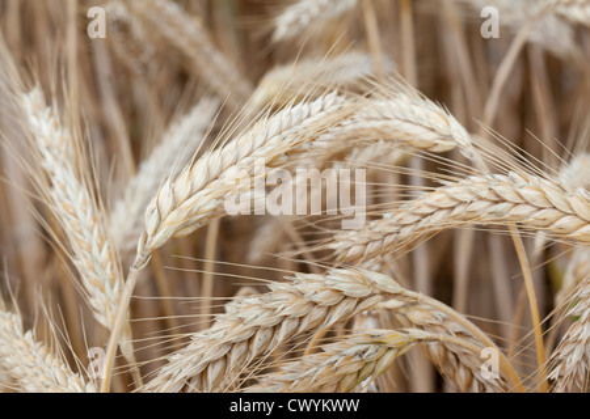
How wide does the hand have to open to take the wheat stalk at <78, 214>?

1.5 cm.

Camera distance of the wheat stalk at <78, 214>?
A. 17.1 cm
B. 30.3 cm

B

